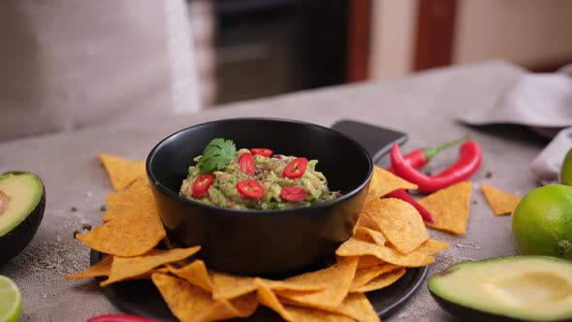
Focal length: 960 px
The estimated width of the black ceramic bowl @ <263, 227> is 12.6 cm.
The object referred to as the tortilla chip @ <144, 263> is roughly 6.5 cm long.
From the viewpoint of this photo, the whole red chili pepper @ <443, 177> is 75.9 cm away.
